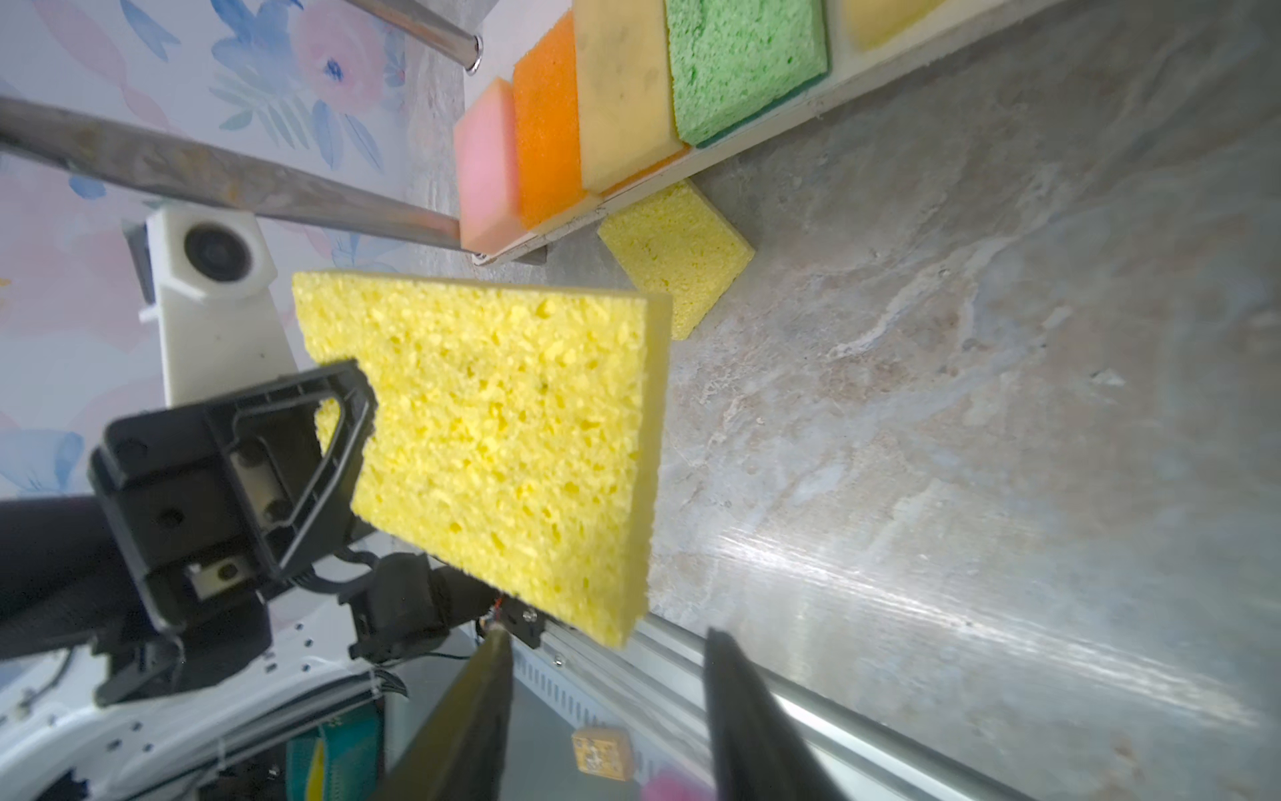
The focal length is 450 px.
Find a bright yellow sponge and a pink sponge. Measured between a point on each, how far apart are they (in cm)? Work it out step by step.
Bright yellow sponge: pixel (518, 379), depth: about 10.5 cm
Pink sponge: pixel (491, 226), depth: about 34.9 cm
Difference in the image plane: about 14.1 cm
Depth difference = 34.9 - 10.5 = 24.4 cm
Total distance = sqrt(difference in the image plane^2 + depth difference^2) = sqrt(14.1^2 + 24.4^2) = 28.2 cm
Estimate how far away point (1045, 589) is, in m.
0.20
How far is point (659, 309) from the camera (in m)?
0.09
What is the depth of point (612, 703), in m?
0.39
